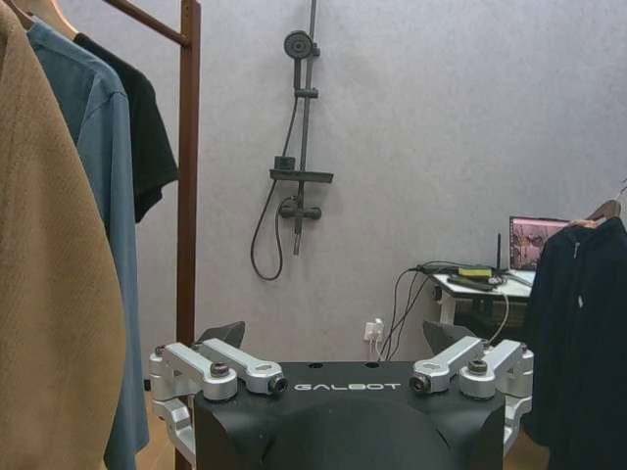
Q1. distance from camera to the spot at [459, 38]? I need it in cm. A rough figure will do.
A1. Depth: 174 centimeters.

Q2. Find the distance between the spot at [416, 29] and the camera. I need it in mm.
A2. The depth is 1736 millimeters.

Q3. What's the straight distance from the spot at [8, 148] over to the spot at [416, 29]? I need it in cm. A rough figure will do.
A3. Approximately 177 centimeters.

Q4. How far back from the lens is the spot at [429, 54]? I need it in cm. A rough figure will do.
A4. Somewhere near 175 centimeters.

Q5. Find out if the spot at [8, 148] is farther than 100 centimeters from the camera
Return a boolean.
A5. false

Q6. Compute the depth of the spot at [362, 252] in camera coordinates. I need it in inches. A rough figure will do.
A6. Roughly 73 inches from the viewpoint.

